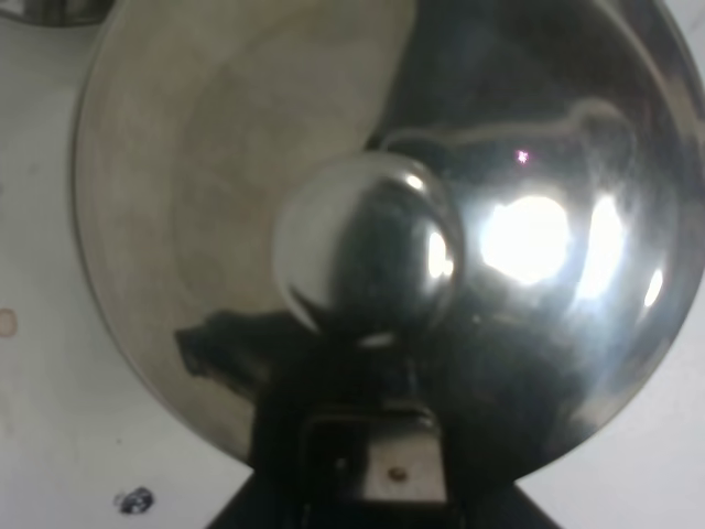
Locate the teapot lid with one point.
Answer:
(275,220)

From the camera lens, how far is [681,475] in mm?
204

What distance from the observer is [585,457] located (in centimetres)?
20.2

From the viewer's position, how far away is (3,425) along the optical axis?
17.7 centimetres

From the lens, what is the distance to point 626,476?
0.203 meters

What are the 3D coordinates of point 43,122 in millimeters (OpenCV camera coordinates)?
(-78, -36, 167)

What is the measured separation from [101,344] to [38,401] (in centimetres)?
2.3

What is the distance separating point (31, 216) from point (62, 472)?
6.8cm

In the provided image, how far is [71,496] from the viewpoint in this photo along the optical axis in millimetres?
180

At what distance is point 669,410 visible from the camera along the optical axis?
0.202 metres

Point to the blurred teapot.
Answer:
(375, 244)

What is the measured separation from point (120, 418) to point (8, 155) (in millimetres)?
72

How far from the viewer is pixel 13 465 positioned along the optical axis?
179 mm

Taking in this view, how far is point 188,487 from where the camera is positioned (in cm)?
18.1

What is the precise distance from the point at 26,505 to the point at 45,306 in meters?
0.055

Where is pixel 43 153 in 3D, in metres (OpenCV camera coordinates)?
(-0.078, -0.028, 0.168)
